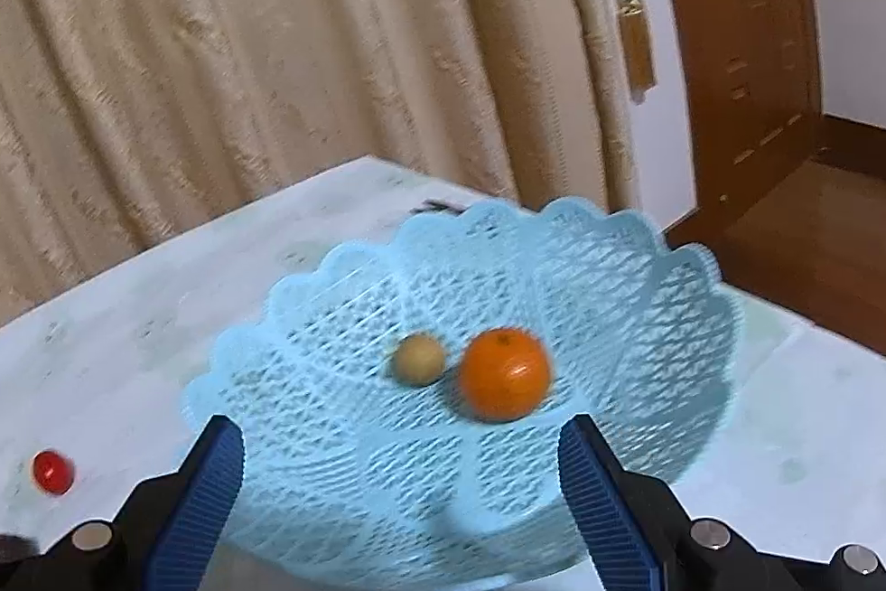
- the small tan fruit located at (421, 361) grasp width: 1 inch
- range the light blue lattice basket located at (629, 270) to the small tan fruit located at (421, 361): 4 inches
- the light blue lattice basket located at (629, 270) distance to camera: 9 inches
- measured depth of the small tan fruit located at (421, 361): 10 inches
